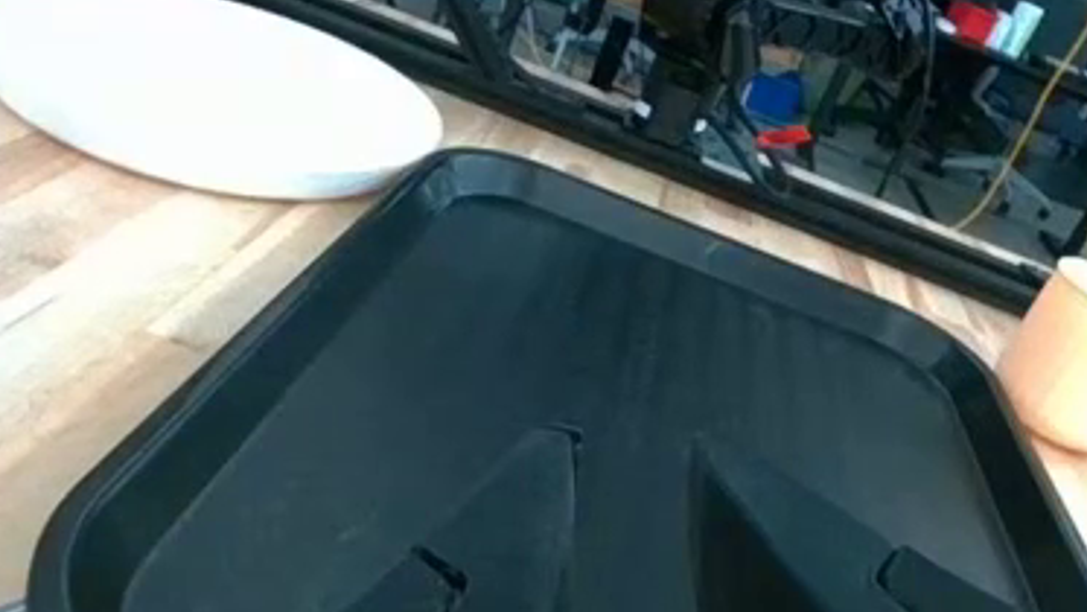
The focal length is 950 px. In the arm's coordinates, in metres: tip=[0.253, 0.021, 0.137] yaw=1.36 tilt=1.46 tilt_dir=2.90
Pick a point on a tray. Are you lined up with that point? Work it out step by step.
Tray: at (595, 383)
Going straight down, the gripper lands: below the image
Offset right in the image ≈ 0.046 m
Offset up in the image ≈ 0.277 m
Image right, in the arm's axes = (cos(yaw), sin(yaw)) = (cos(1.36), sin(1.36)) = (0.209, 0.978)
Image up, in the arm's axes = (-sin(yaw), cos(yaw)) = (-0.978, 0.209)
Move = offset right × image right + offset up × image up = 0.046 × (0.209, 0.978) + 0.277 × (-0.978, 0.209) = (-0.261, 0.103) m
Target = tip + move = (0.253, 0.021) + (-0.261, 0.103) = (-0.008, 0.124) m
Distance to move = √((-0.261)² + 0.103²) = 0.281 m
Lined up (within 0.02 m)? 0.281 ≥ 0.02, so no
